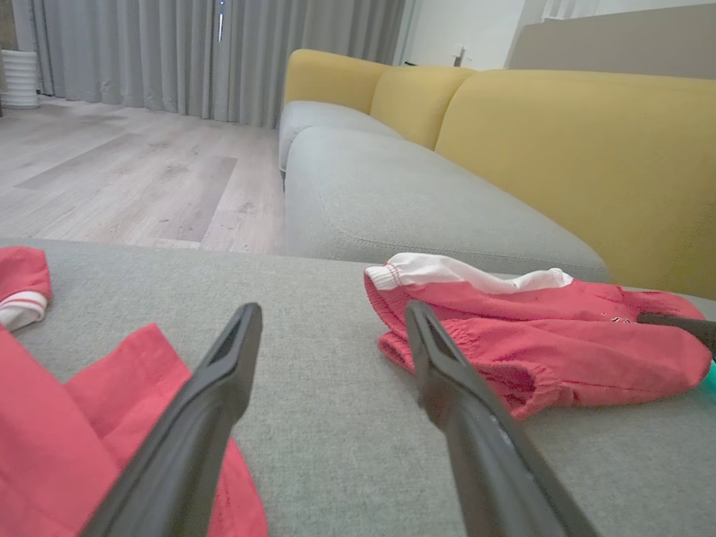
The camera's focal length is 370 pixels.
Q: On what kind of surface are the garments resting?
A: They are resting on a flat, grey, fabric-covered surface.
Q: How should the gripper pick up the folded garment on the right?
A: It should pinch a raised fold of the fabric gently and lift slowly so that the garment does not slip.
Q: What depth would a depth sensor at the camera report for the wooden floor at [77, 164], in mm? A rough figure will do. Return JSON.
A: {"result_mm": 1541}
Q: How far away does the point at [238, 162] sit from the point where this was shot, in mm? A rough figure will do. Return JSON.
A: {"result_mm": 2071}
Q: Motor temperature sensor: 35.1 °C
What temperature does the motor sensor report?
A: 35.1 °C
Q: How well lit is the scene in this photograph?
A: The scene is brightly and fairly evenly lit, with only soft shadows.
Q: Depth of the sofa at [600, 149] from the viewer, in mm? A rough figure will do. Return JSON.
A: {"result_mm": 815}
